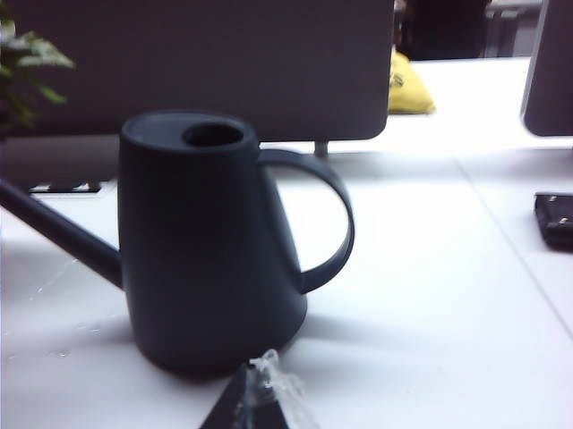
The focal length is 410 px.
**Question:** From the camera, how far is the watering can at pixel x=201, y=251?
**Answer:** around 26.1 centimeters

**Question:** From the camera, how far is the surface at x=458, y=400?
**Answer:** around 27.4 centimeters

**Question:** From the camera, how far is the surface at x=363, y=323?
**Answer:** around 33.9 centimeters

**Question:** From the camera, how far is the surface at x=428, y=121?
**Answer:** around 78.1 centimeters

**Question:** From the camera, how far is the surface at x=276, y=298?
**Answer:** around 29.6 centimeters

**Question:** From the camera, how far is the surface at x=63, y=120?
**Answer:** around 66.6 centimeters

